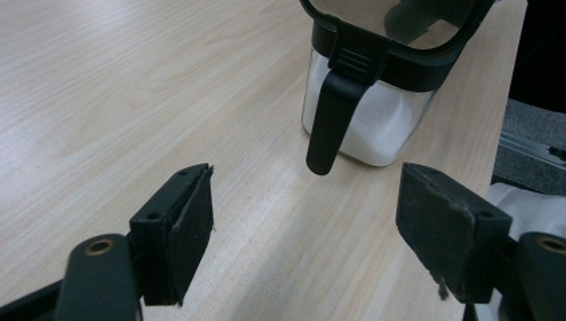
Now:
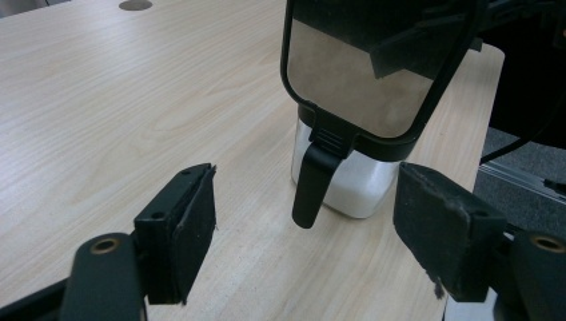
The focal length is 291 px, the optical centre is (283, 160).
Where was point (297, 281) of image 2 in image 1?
[313, 232]
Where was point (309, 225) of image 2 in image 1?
[325, 171]
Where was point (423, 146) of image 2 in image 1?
[443, 95]
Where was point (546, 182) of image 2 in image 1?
[552, 150]
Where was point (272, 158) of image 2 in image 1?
[280, 108]
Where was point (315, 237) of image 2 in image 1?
[331, 186]
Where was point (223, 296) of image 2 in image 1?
[233, 248]
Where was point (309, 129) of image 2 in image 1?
[325, 59]
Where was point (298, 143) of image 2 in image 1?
[311, 83]
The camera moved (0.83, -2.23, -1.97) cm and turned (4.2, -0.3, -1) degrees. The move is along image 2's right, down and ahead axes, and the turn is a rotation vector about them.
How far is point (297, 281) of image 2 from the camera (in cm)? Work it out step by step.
Match in image 1: (313, 232)
Lens distortion: small
Without the rotation = (313, 232) rotated by (-4.2, 0.3, 1) degrees = (314, 256)
Disparity in y = 256 - 281 = -25 px
Pixels from centre = 256 - 160 = 96 px
Depth = (focal length · move down - pixels from centre · move ahead) / disparity = (291 · (-2.23) - 96 · (-1.97)) / (-25) = (-648.93 - (-189.12)) / (-25) = -459.81 / (-25) = 18.4 cm
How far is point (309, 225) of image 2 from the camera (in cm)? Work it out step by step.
Match in image 1: (325, 171)
Lens distortion: small
Without the rotation = (325, 171) rotated by (-4.2, 0.3, 1) degrees = (326, 193)
Disparity in y = 193 - 225 = -32 px
Pixels from centre = 193 - 160 = 33 px
Depth = (focal length · move down - pixels from centre · move ahead) / disparity = (291 · (-2.23) - 33 · (-1.97)) / (-32) = (-648.93 - (-65.01)) / (-32) = -583.92 / (-32) = 18.2 cm
